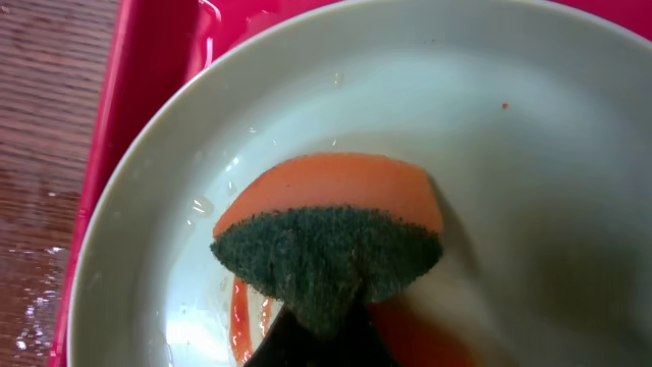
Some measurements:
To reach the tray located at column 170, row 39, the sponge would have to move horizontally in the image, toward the left.
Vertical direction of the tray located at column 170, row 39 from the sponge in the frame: up
